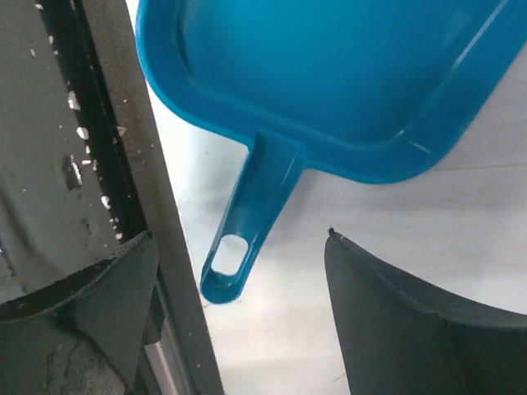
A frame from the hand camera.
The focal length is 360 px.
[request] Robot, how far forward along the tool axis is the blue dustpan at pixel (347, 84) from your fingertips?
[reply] 3.9 cm from the fingertips.
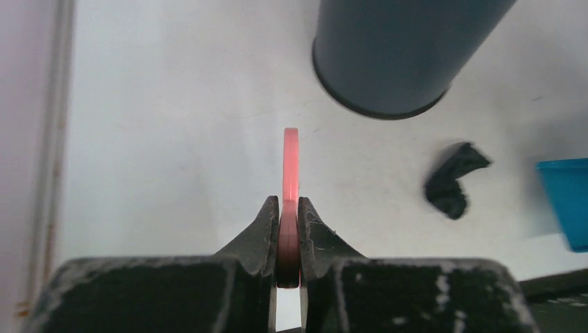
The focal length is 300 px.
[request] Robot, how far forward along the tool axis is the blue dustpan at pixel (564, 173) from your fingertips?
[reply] 15.8 cm from the fingertips.
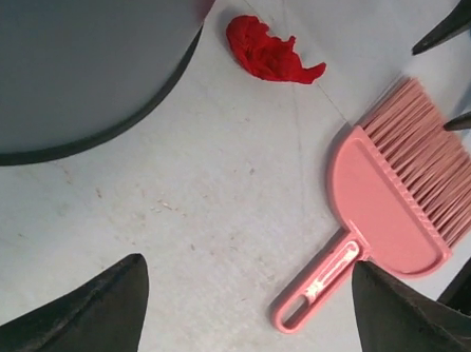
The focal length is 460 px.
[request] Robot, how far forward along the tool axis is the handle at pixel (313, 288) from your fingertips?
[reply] 7.4 cm from the fingertips.
